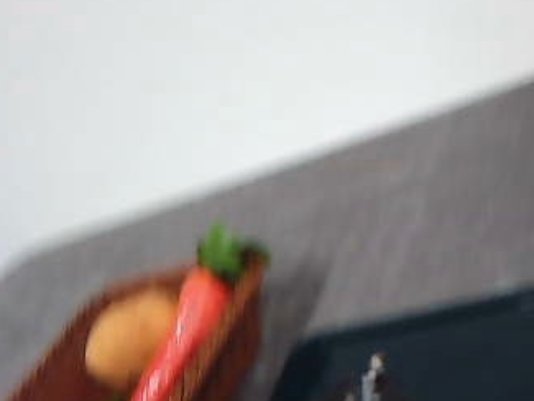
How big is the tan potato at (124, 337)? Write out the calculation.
Actual size ≈ 8.1 cm
Edges: (98, 378), (156, 288)
Apparent size = √((156 − 98)² + (378 − 288)²) = 107 px
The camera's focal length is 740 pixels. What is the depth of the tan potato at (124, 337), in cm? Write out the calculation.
Depth = focal length × actual size ÷ apparent size = 740 × 8.1 ÷ 107 = 56.0 cm
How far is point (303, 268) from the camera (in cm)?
64.9
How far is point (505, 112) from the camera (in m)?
0.708
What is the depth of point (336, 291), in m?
0.596
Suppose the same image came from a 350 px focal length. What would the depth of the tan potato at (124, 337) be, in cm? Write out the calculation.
Depth = focal length × actual size ÷ apparent size = 350 × 8.1 ÷ 107 = 26.5 cm
